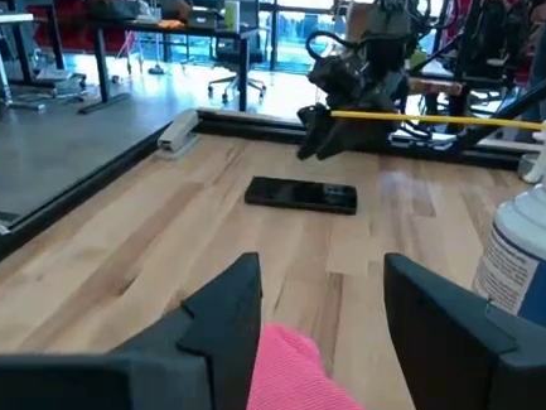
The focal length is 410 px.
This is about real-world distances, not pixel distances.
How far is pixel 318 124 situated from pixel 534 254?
0.43 metres

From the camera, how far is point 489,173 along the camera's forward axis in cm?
66.1

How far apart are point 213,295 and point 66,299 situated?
339mm

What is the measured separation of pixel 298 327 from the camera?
1.118 feet

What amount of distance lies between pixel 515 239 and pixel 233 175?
47.1 centimetres

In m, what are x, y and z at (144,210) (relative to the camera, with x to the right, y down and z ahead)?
(-0.159, 0.006, 0.513)

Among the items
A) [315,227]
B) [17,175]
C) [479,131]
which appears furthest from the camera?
[17,175]

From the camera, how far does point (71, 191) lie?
20.40 inches

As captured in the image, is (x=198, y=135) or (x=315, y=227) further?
(x=198, y=135)

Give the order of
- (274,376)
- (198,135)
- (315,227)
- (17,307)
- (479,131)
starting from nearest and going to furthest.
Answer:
(274,376), (17,307), (315,227), (479,131), (198,135)

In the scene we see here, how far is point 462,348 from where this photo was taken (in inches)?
2.59

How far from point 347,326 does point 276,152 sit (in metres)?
0.43

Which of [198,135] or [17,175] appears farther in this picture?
[17,175]

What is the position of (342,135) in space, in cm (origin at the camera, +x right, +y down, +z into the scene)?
(9.4, -9.3, 54.6)

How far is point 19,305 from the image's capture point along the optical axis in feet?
1.16

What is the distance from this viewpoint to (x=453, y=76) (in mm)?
2202

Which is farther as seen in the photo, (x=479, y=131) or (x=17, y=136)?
(x=17, y=136)

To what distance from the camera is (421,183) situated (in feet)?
2.02

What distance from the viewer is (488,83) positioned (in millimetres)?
2235

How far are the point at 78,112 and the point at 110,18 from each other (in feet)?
2.96

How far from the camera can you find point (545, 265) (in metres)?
0.17

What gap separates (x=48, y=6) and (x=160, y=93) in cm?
153.0

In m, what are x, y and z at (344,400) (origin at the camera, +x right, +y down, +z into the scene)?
(0.044, 0.119, 0.247)
